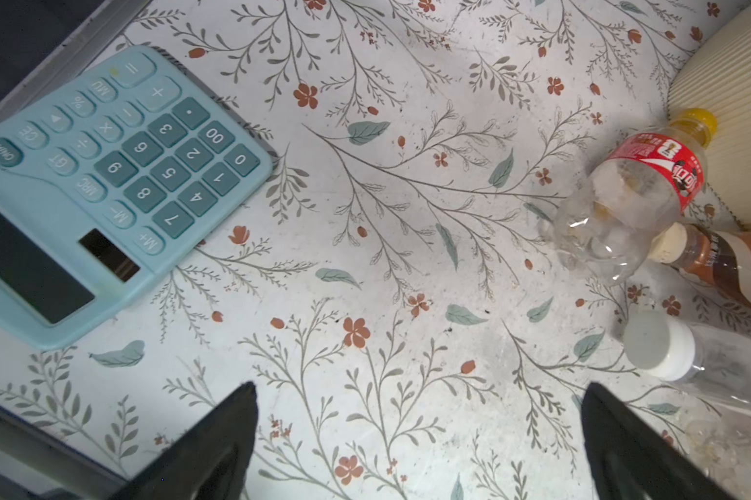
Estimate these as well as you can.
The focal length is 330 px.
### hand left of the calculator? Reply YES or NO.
NO

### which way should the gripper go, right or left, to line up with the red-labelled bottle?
right

